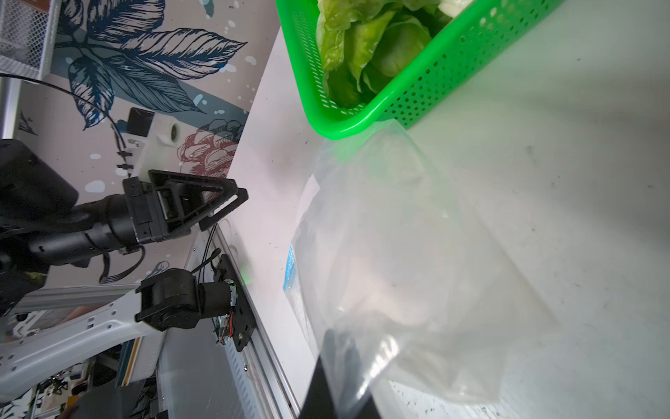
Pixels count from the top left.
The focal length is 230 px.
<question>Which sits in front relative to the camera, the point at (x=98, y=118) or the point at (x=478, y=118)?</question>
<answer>point at (x=478, y=118)</answer>
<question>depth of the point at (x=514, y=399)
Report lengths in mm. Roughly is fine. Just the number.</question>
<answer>179</answer>
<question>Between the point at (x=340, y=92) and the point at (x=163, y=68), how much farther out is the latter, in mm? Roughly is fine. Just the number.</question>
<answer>256</answer>
